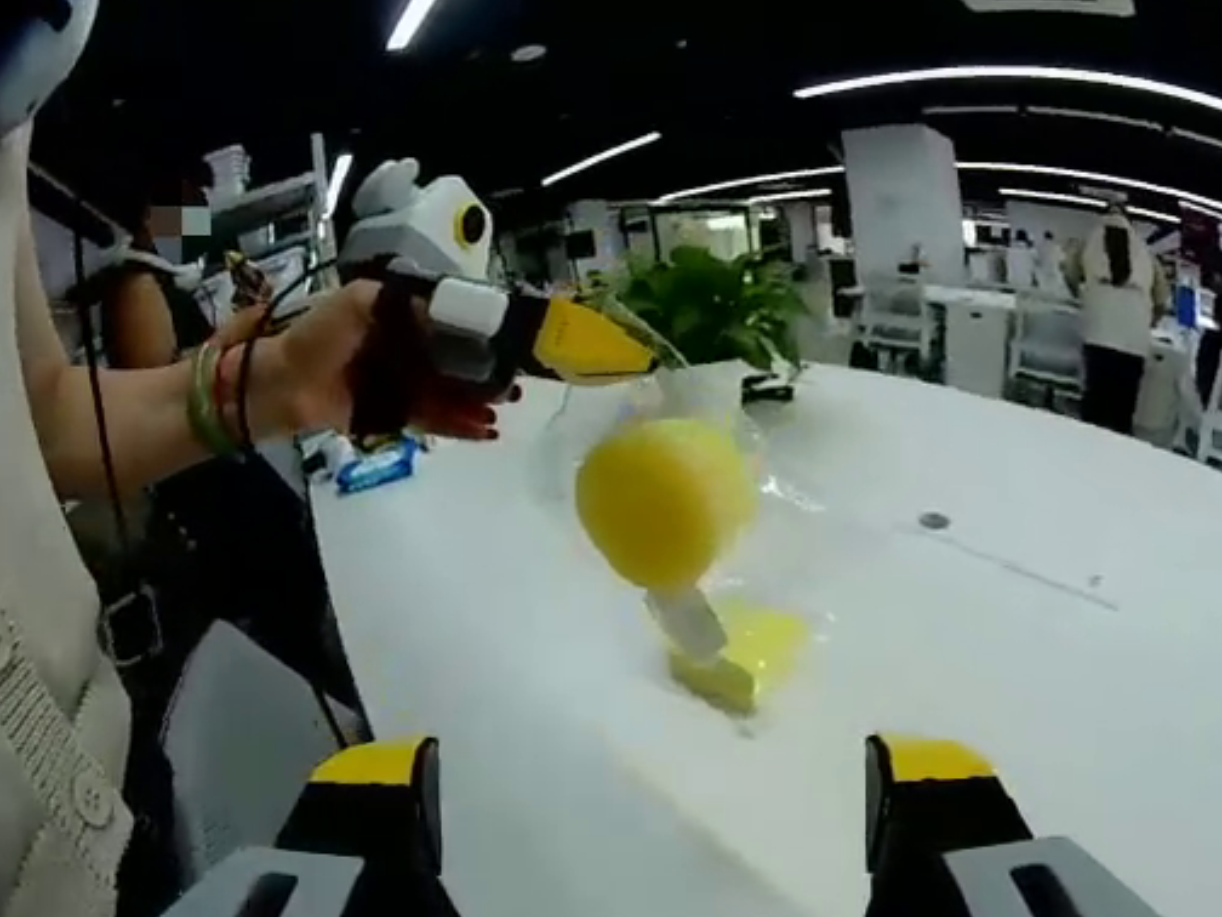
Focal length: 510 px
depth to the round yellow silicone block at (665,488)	21.6 centimeters
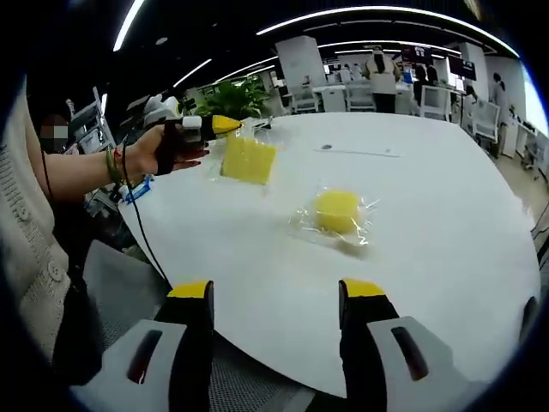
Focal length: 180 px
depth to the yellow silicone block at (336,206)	30.2 centimeters
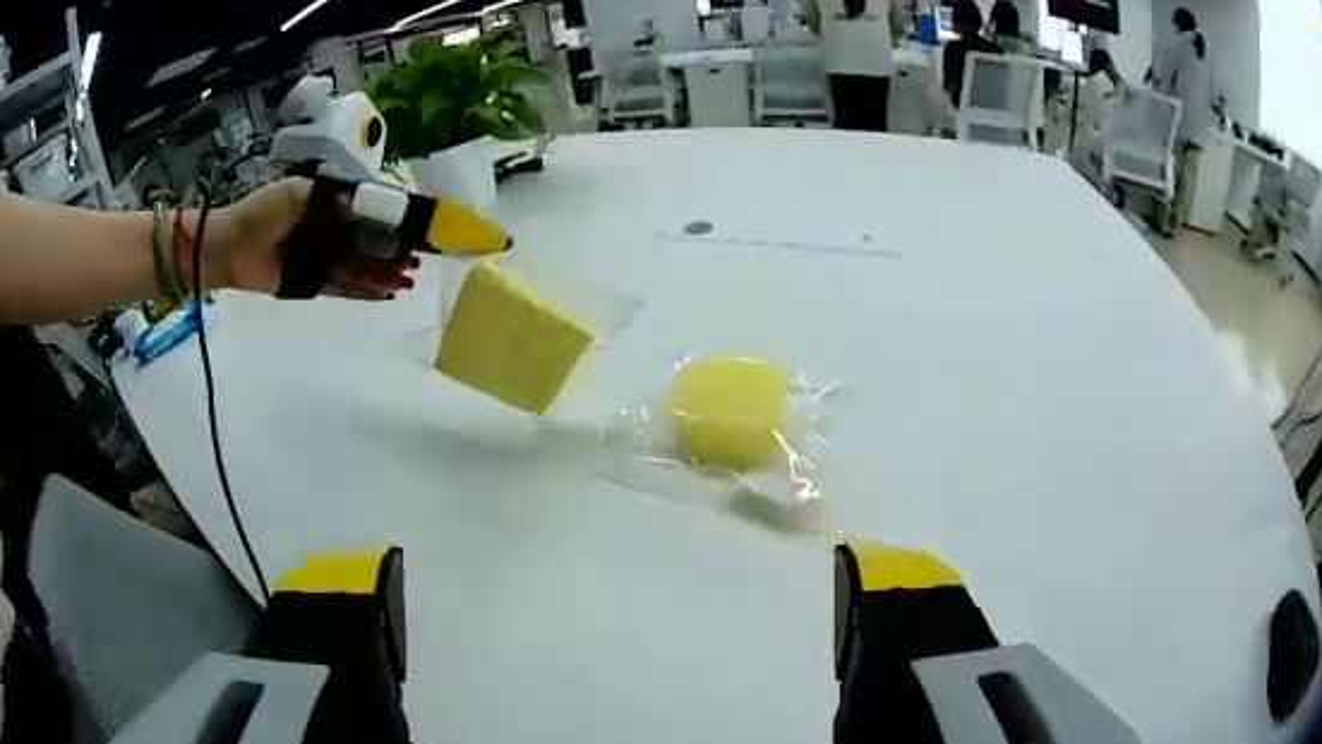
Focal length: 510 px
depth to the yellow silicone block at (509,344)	30.4 centimeters
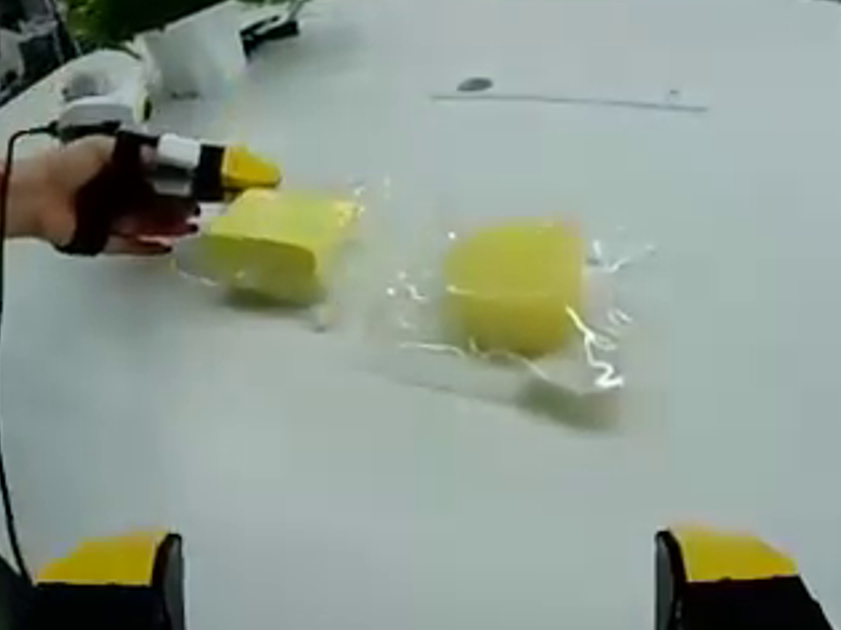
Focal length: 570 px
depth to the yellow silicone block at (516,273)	30.1 centimeters
